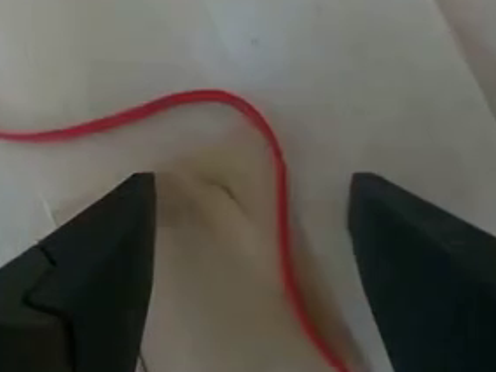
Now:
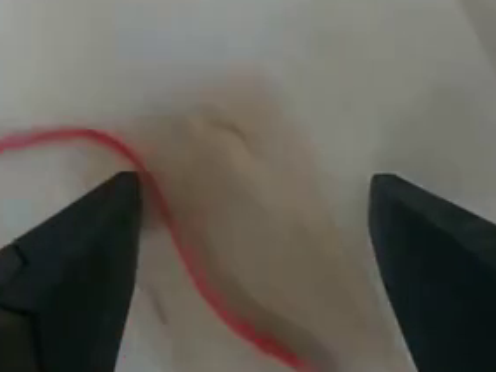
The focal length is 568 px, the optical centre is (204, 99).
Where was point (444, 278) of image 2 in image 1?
on the gripper
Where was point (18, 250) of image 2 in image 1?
on the gripper
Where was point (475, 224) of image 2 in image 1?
on the gripper
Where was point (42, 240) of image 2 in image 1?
on the gripper
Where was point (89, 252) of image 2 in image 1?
on the gripper
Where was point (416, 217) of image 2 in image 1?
on the gripper
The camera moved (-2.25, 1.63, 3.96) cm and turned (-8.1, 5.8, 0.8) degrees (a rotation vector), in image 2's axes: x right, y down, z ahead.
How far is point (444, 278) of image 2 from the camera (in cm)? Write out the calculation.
Match in image 1: it moves with the camera, so can't triangulate
Depth by eye: about 7.9 cm
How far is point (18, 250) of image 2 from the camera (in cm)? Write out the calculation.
Match in image 1: it moves with the camera, so can't triangulate
Depth by eye: about 7.3 cm
